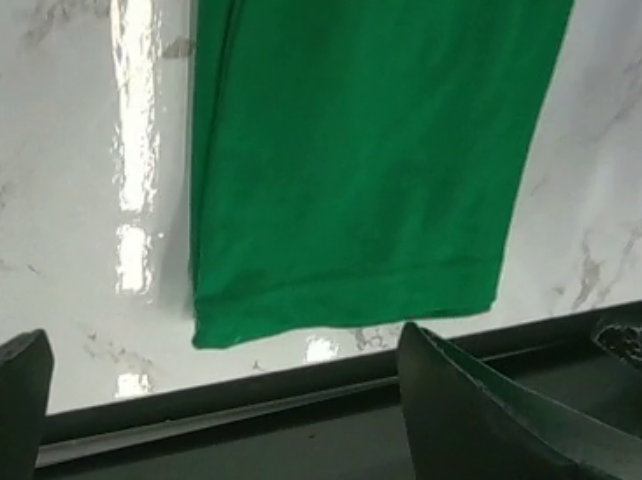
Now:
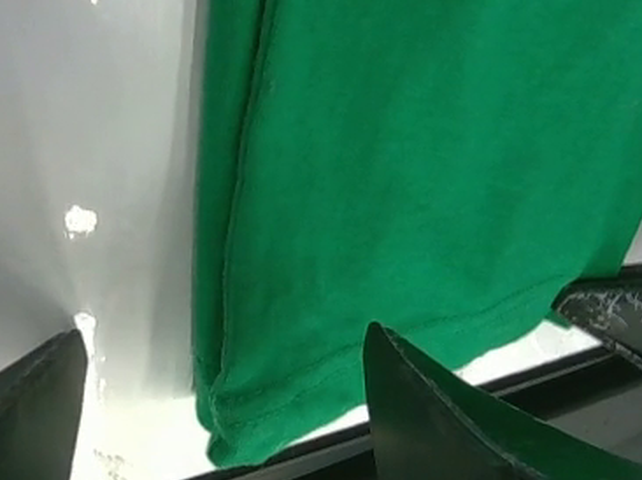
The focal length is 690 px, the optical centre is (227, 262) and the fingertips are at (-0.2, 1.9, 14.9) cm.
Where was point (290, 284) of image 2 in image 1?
[243, 235]
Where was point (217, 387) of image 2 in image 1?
[196, 294]
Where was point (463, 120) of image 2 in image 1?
[356, 140]
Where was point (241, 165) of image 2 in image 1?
[210, 161]
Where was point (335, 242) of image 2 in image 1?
[275, 213]
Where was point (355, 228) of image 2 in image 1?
[288, 206]
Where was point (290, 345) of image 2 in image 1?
[243, 275]
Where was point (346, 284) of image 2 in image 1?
[283, 241]
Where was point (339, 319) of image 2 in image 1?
[279, 264]
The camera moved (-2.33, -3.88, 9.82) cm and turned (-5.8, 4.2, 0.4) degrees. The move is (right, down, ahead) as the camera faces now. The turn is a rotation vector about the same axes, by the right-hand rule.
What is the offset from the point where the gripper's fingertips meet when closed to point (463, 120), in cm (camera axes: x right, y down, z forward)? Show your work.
Match in image 1: (356, 140)
Lens distortion: small
Without the rotation = (356, 140) rotated by (5.8, -4.2, -0.4) degrees = (306, 67)
Parallax in x = 306 - 463 = -157 px
Pixels from centre = 306 - 227 = 79 px
Depth = (focal length * move right - pixels from centre * move ahead) / parallax = (690 * (-2.33) - 79 * 9.82) / (-157) = (-1607.7 - 775.78) / (-157) = -2383.48 / (-157) = 15.2 cm
Right of the camera = (x - centre x) * depth / focal length = (463 - 227) * 15.2 / 690 = 5.2 cm
Down from the camera = (y - centre y) * depth / focal length = (120 - 262) * 15.2 / 690 = -3.1 cm
From the fingertips = (right, down, depth) - fingertips = (5.2, -3.1, 15.2) - (-0.2, 1.9, 14.9) = (5.4, -5.0, 0.3) cm
Would the fingertips close on that exact spot? no
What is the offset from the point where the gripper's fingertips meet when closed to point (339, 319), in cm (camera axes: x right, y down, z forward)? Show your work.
Match in image 1: (279, 264)
Lens distortion: small
Without the rotation = (279, 264) rotated by (5.8, -4.2, -0.4) degrees = (228, 194)
Parallax in y = 194 - 319 = -125 px
Pixels from centre = 194 - 262 = -68 px
Depth = (focal length * move down - pixels from centre * move ahead) / parallax = (690 * (-3.88) - (-68) * 9.82) / (-125) = (-2677.2 - (-667.76)) / (-125) = -2009.44 / (-125) = 16.1 cm
Right of the camera = (x - centre x) * depth / focal length = (339 - 227) * 16.1 / 690 = 2.6 cm
Down from the camera = (y - centre y) * depth / focal length = (319 - 262) * 16.1 / 690 = 1.3 cm
From the fingertips = (right, down, depth) - fingertips = (2.6, 1.3, 16.1) - (-0.2, 1.9, 14.9) = (2.8, -0.6, 1.2) cm
Would the fingertips close on that exact spot? maybe
